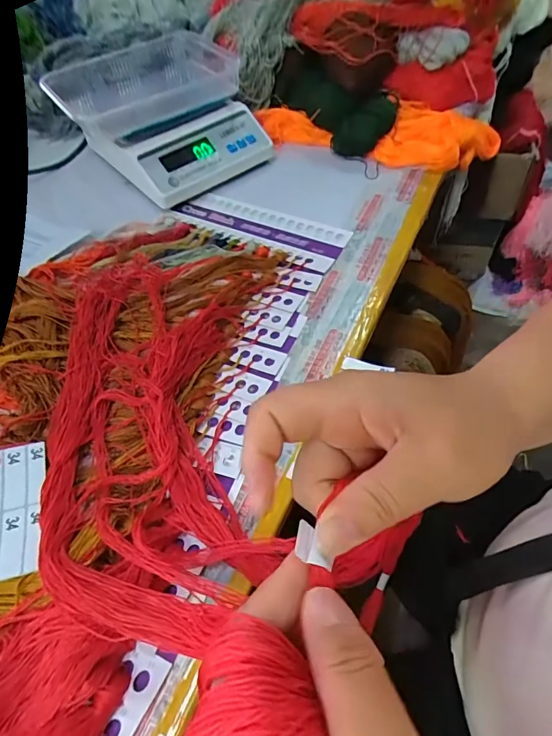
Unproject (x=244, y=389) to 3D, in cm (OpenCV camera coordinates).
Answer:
(-3.0, 2.1, 41.4)

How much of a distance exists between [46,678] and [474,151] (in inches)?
28.63

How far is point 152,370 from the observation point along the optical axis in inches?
15.28

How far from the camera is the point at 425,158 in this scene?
1.927ft

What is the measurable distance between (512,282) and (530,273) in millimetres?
50

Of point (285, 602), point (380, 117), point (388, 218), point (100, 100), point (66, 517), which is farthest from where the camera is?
point (100, 100)

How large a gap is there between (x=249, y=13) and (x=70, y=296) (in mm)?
517

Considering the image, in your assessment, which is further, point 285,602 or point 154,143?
point 154,143

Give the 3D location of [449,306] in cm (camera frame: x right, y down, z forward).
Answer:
(33.1, -11.8, 83.3)

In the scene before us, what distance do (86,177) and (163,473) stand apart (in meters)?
0.543

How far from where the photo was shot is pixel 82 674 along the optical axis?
0.270 meters

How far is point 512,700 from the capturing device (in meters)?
0.269

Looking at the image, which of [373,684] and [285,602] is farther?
[285,602]

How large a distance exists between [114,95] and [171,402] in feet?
1.922

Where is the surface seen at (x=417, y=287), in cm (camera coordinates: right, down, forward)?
(26.2, -14.8, 80.9)

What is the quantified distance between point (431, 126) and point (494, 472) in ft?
1.856

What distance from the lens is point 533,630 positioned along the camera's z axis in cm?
27.8

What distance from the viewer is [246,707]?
0.122 meters

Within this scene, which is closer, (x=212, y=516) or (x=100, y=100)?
(x=212, y=516)

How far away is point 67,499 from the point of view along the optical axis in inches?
13.14

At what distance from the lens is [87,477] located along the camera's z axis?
13.86 inches

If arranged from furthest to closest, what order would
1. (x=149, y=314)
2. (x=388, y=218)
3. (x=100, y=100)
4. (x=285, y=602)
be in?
(x=100, y=100)
(x=388, y=218)
(x=149, y=314)
(x=285, y=602)

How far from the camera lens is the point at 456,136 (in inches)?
22.97
